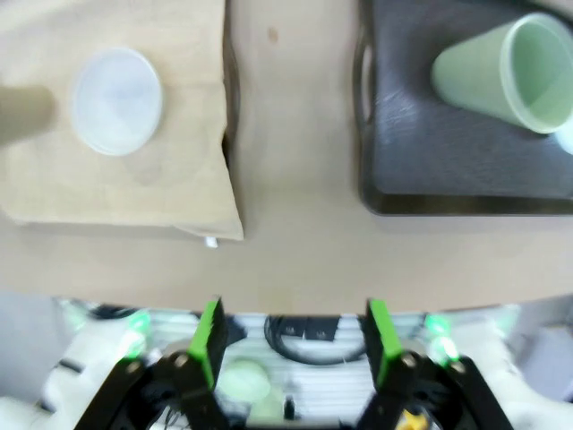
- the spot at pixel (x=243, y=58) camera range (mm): 323
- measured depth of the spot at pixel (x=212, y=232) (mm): 396
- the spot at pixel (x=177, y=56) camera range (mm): 314
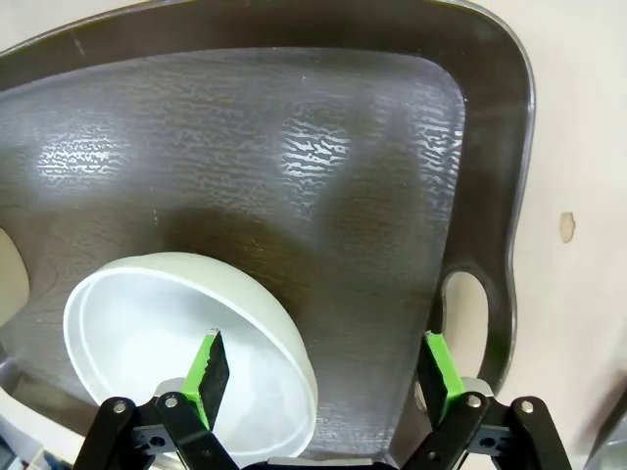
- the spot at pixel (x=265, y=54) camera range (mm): 127
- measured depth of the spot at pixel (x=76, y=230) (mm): 170
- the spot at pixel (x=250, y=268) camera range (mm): 163
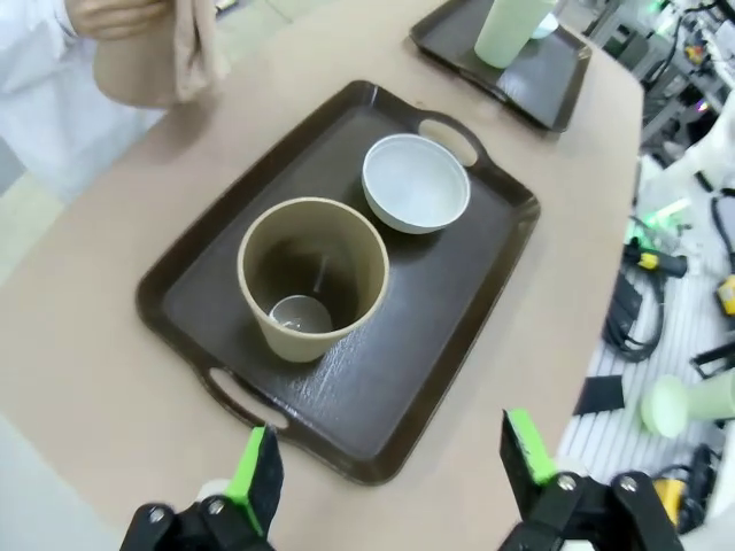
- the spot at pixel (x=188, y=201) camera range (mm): 405
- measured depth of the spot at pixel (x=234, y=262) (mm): 391
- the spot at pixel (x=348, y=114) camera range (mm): 492
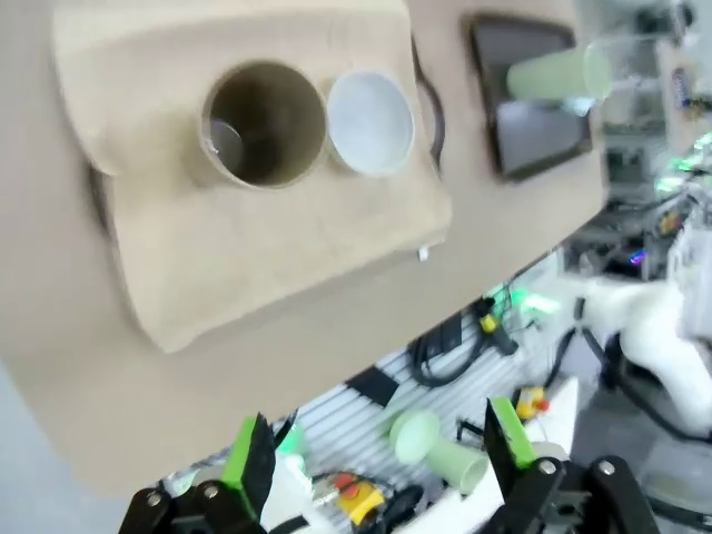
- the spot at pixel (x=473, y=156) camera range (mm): 580
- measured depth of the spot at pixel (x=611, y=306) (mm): 789
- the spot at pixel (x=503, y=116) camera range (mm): 602
